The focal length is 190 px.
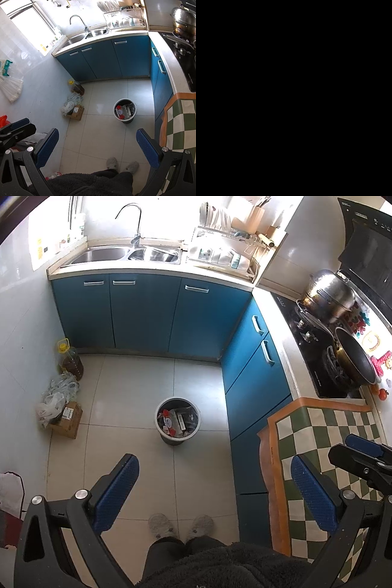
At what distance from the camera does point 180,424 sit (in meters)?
1.07

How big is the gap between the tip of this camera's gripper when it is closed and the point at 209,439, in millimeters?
1111

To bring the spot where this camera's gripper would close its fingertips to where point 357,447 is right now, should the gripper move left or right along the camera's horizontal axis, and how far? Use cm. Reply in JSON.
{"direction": "right", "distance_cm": 19.9}

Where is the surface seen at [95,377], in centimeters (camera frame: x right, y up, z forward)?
(-77.3, 11.6, 124.5)

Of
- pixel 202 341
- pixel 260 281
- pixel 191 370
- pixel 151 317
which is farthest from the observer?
pixel 191 370

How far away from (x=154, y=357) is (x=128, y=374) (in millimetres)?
261

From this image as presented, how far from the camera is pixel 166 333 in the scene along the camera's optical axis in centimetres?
119.3

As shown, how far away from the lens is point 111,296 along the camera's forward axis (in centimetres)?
88.9

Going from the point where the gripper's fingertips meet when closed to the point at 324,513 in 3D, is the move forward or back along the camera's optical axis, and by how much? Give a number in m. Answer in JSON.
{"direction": "back", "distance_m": 0.071}

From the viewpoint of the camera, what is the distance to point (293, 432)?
0.53 meters

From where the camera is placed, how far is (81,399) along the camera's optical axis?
1.14 meters

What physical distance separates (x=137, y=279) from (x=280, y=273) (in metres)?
0.82

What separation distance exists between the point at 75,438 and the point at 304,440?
1260mm

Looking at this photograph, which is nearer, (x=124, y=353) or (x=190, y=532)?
(x=190, y=532)

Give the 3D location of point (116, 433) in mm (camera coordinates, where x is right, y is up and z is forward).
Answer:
(-517, -257, 1088)

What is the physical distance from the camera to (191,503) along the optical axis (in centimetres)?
95.9

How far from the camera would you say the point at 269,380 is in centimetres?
73.4

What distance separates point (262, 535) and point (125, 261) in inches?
62.49

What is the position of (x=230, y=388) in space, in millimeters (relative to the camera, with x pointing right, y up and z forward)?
(223, 23, 1184)

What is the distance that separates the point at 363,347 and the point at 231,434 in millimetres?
991

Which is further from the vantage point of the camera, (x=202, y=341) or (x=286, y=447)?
(x=202, y=341)

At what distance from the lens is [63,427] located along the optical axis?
87.4 centimetres

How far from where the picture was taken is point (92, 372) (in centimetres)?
126.3

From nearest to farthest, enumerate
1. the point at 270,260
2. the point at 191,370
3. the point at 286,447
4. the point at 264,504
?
the point at 286,447 < the point at 264,504 < the point at 270,260 < the point at 191,370

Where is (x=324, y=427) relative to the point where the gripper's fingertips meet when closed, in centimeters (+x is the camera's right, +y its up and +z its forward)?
(41.4, -7.2, 36.1)

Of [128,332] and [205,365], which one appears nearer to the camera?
[128,332]

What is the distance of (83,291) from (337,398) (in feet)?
4.64
